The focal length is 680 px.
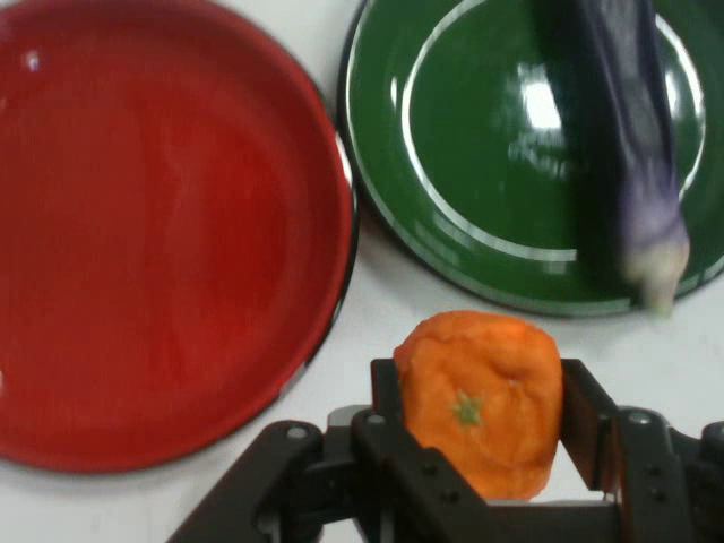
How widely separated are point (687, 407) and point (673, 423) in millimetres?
10

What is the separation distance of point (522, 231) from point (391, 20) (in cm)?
12.6

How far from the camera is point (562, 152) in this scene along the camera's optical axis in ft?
1.16

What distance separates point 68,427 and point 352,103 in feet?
0.68

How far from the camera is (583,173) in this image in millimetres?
352

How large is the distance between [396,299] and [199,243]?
0.343 feet

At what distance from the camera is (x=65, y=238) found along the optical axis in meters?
0.35

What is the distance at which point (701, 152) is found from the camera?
0.35 m

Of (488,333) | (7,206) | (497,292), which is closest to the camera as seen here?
(488,333)

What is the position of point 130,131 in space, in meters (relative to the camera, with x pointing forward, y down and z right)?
(0.359, -0.073, -0.121)

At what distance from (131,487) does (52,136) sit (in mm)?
183

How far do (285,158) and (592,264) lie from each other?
0.532ft

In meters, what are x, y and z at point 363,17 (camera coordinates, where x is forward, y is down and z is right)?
(0.337, -0.124, 0.000)

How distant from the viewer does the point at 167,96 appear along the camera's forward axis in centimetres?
36.1

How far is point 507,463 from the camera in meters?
0.16

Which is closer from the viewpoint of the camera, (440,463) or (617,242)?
(440,463)

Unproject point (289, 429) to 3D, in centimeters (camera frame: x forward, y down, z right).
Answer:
(13.3, 3.1, -1.4)

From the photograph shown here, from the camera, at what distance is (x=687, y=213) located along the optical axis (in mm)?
346

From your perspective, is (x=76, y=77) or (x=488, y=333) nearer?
(x=488, y=333)

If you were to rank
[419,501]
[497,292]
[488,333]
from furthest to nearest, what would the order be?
[497,292], [488,333], [419,501]

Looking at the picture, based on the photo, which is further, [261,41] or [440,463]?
[261,41]

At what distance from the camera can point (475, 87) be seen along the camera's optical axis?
0.36m

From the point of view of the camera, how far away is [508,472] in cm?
15.7
